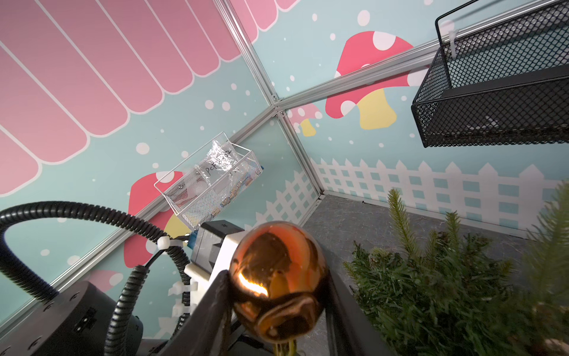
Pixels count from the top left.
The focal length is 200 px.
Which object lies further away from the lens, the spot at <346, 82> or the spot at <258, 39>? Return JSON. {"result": "spot at <258, 39>"}
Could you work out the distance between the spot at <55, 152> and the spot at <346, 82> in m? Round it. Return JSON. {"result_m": 0.74}
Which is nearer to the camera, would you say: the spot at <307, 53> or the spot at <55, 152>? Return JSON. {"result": "spot at <55, 152>"}
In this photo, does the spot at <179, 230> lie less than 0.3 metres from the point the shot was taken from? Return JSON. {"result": false}
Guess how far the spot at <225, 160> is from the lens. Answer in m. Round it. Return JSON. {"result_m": 0.61}
